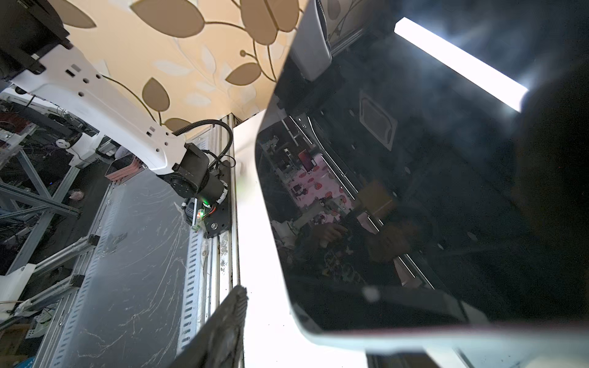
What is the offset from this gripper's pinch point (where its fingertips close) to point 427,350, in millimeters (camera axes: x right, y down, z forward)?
(144, 134, 142)

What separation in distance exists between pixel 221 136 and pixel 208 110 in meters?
0.107

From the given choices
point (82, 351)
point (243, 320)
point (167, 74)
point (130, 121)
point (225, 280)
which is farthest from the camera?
point (167, 74)

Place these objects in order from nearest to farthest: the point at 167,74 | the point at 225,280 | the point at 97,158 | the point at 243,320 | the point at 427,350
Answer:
the point at 243,320 → the point at 427,350 → the point at 225,280 → the point at 167,74 → the point at 97,158

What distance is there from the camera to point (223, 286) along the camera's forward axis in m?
0.385

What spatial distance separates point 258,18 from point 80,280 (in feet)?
2.713

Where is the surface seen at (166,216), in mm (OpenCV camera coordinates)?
(-372, 95, 564)

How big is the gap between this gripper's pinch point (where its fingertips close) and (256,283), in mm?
308

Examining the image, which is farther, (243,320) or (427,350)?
(427,350)

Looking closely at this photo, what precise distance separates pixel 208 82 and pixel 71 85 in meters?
0.402

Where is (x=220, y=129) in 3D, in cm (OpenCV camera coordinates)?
(-26.4, -15.1, 66.9)

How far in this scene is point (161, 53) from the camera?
54.5 cm

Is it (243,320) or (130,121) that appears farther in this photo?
(130,121)

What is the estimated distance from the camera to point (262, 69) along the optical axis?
2.066 feet

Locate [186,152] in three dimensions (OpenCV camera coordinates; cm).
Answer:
(-22.8, -5.0, 40.5)

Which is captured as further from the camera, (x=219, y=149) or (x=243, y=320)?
(x=219, y=149)

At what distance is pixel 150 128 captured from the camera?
34.0cm

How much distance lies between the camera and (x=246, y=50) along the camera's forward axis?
0.585 m

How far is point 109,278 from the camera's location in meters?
0.529

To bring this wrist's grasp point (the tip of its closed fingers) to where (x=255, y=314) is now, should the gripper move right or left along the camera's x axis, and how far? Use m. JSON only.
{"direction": "left", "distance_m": 0.076}

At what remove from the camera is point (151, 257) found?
506 millimetres

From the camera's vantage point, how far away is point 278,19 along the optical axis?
1.808 feet

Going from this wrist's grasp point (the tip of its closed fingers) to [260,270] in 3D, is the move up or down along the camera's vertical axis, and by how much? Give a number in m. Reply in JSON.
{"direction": "down", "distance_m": 0.106}

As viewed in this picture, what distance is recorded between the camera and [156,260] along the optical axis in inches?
19.36

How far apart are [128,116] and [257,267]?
31.0 centimetres

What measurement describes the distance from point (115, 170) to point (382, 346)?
3.590 feet

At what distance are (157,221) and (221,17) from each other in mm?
532
